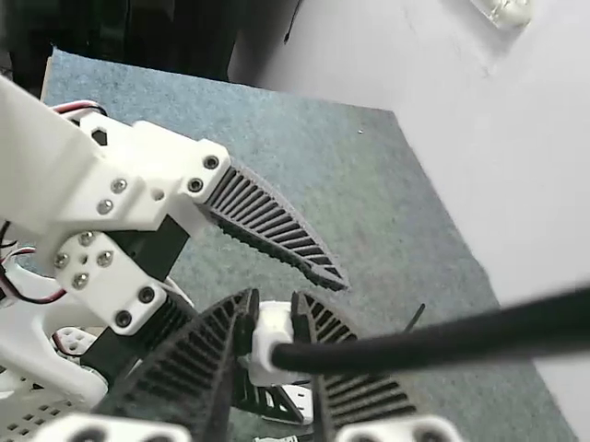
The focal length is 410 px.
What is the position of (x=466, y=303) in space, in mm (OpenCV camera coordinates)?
(223, 113, 574)

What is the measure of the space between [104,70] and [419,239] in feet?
1.71

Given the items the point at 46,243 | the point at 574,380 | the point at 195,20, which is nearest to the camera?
the point at 46,243

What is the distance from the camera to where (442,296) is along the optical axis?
0.57 m

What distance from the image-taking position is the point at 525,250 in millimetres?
573

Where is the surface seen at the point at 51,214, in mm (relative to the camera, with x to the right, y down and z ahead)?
(-79, -2, 130)

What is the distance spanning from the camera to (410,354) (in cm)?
6.4

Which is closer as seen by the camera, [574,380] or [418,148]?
[574,380]

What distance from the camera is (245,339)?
0.11 meters

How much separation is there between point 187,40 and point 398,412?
139.5 cm

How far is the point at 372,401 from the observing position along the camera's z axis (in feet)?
0.28

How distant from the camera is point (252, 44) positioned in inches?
62.73

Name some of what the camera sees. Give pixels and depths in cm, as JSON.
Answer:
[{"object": "white two-prong plug", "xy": [265, 348], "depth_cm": 10.9}]

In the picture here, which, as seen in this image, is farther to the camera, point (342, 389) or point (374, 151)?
point (374, 151)

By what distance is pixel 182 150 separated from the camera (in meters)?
0.15

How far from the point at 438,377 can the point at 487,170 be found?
323mm

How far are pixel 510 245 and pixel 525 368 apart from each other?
0.544 ft

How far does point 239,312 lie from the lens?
0.362ft
